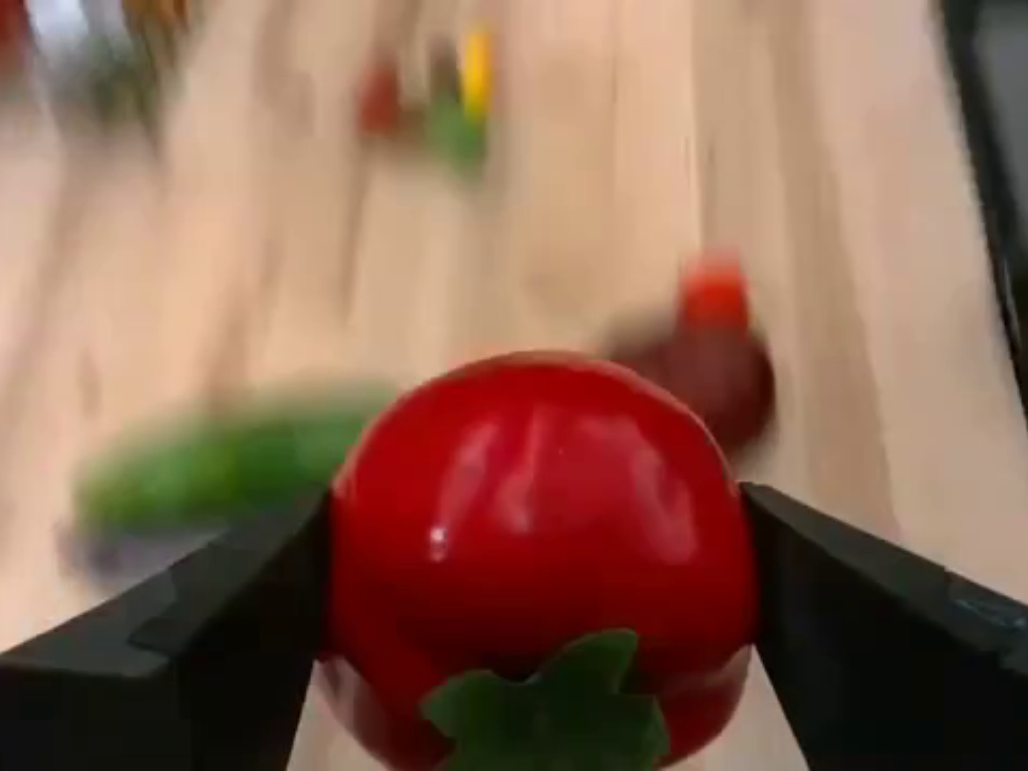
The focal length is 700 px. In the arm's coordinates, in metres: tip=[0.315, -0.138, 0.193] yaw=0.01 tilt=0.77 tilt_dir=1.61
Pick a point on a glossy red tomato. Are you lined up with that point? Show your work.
Glossy red tomato: at (538, 523)
Where the gripper would land if it went straight down: (535, 512)
Gap right in the image ≈ -0.002 m
Gap up in the image ≈ -0.009 m
Image right, in the arm's axes = (cos(yaw), sin(yaw)) = (cos(0.01), sin(0.01)) = (1.000, 0.010)
Image up, in the arm's axes = (-sin(yaw), cos(yaw)) = (-0.010, 1.000)
Move = gap right × image right + gap up × image up = -0.002 × (1.000, 0.010) + (-0.009) × (-0.010, 1.000) = (-0.002, -0.009) m
Goal = tip + move = (0.315, -0.138) + (-0.002, -0.009) = (0.313, -0.147) m
Distance to move = √((-0.002)² + (-0.009)²) = 0.009 m
Lined up (within 0.02 m)? 0.009 < 0.02, so yes
